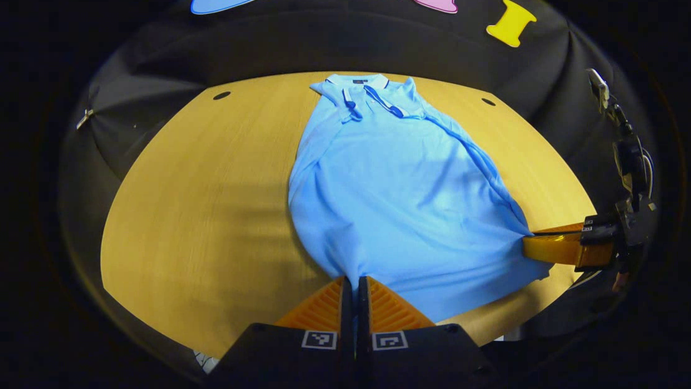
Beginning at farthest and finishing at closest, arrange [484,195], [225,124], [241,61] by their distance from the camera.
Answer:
[241,61], [225,124], [484,195]

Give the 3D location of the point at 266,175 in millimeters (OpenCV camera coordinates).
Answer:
(-102, -27, 242)

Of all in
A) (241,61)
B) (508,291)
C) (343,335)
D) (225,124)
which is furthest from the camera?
(241,61)

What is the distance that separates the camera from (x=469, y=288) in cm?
15.0

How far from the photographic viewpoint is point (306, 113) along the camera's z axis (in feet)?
1.101

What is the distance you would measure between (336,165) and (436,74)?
57.4 centimetres

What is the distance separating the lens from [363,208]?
0.209 meters

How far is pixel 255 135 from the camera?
294mm

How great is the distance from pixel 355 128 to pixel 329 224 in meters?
0.184

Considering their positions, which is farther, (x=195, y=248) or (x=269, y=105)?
(x=269, y=105)

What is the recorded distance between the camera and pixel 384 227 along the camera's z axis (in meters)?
0.196

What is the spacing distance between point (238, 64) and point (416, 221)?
0.659 meters

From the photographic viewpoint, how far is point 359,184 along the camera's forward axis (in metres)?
0.229

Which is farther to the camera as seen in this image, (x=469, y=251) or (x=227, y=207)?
(x=227, y=207)

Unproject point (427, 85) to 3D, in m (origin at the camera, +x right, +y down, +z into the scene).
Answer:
(0.240, -0.367, 0.475)

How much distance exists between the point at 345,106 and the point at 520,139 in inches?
17.45

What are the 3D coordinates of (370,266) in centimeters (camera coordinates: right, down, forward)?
(2.2, 7.4, 17.0)

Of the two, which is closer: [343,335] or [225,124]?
[343,335]

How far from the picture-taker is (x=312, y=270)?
17.2 centimetres

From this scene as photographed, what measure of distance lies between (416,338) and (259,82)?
655 mm

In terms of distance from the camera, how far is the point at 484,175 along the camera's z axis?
0.791 feet

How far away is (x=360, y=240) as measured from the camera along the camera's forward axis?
0.184m

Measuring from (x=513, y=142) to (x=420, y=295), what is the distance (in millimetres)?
442
